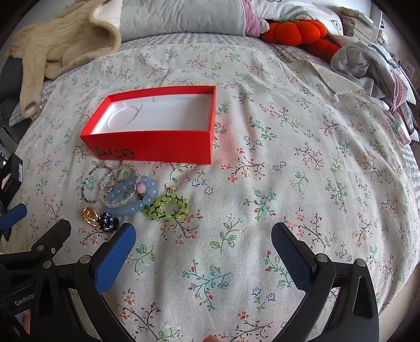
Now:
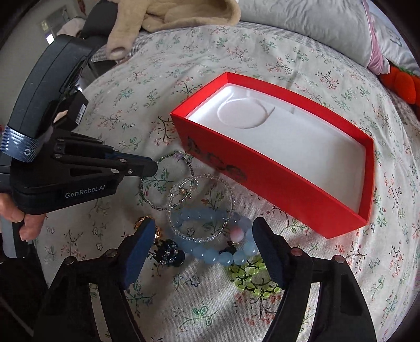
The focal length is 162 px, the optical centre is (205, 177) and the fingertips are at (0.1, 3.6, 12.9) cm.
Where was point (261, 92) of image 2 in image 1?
[131, 99]
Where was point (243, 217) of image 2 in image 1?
[143, 177]
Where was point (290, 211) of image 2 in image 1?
[172, 160]
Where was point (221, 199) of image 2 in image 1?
[127, 174]
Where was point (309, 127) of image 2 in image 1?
[166, 104]
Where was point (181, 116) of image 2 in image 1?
[85, 135]
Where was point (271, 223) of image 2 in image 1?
[160, 172]
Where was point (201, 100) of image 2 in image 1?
[96, 121]
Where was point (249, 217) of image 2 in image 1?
[146, 175]
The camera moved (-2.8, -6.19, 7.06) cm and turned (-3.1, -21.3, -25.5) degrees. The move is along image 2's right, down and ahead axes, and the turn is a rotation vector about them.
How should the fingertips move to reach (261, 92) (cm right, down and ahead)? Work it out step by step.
Match in image 1: (131, 99)
Lens distortion: too large to triangulate
Depth ≈ 15.0 cm
Right of the camera ≈ 6.0 cm
Down from the camera ≈ -9.2 cm
Offset = (right, down, depth) - fingertips = (6.0, -9.2, 15.0) - (0.1, 3.6, 12.9) = (5.9, -12.8, 2.1) cm
Between the fingers? no
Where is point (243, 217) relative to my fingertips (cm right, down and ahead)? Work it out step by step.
Match in image 1: (143, 177)
Lens distortion: small
Without the rotation = (143, 177) rotated by (3.1, 21.3, 25.5) degrees = (212, 156)
Shift in y = 156 - 217 = -61 px
Pixels from centre = 156 - 177 = -21 px
Depth = (focal length * move down - pixels from centre * move ahead) / shift = (162 * (-6.19) - (-21) * 7.06) / (-61) = (-1002.78 - (-148.26)) / (-61) = -854.52 / (-61) = 14.0 cm
Right of the camera ≈ 3.5 cm
Down from the camera ≈ 3.6 cm
Offset = (right, down, depth) - fingertips = (3.5, 3.6, 14.0) - (0.1, 3.6, 12.9) = (3.4, 0.0, 1.1) cm
Between the fingers? maybe
